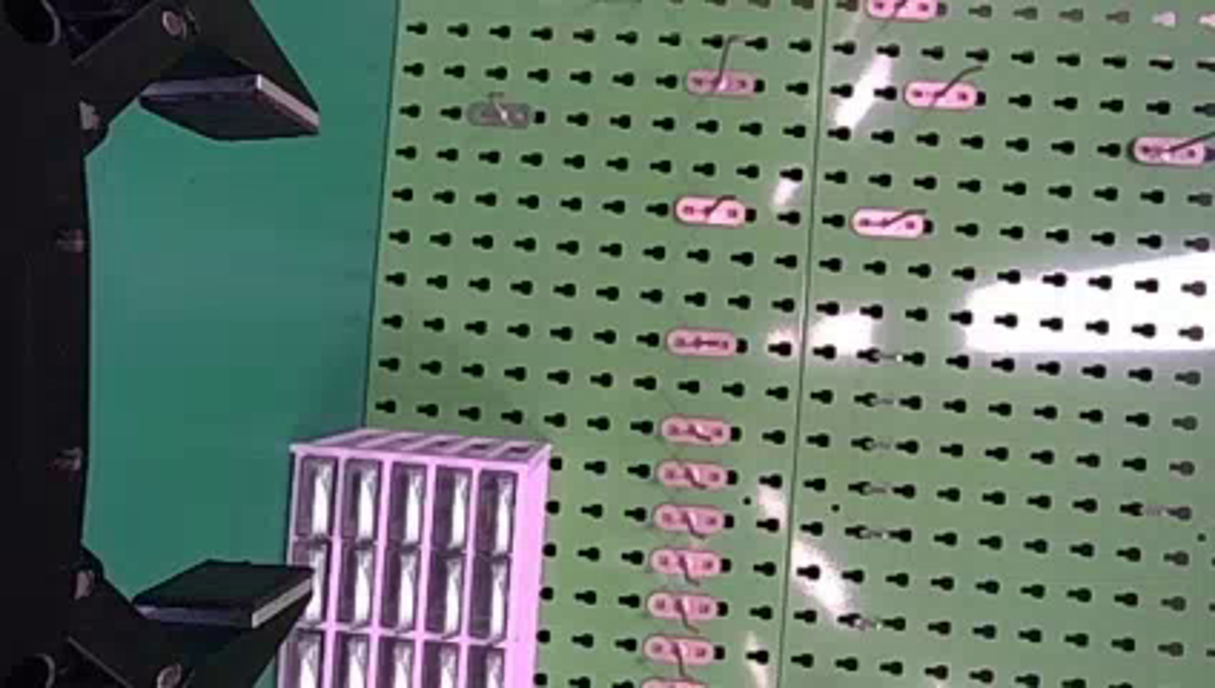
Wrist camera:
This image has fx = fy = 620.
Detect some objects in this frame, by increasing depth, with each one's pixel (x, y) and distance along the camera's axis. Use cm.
pink pegboard hook: [1147, 150], 68.1 cm
pink pegboard hook: [941, 96], 69.0 cm
green metal pegboard: [852, 348], 69.2 cm
pink pegboard hook: [866, 222], 69.3 cm
pink pegboard hook: [689, 652], 69.6 cm
pink pegboard hook: [697, 566], 69.6 cm
pink pegboard hook: [663, 603], 69.8 cm
pink pegboard hook: [669, 517], 69.8 cm
pink pegboard hook: [671, 474], 69.9 cm
pink pegboard hook: [729, 210], 69.9 cm
pink pegboard hook: [677, 428], 70.1 cm
pink pegboard hook: [680, 342], 70.2 cm
pink pegboard hook: [723, 81], 70.6 cm

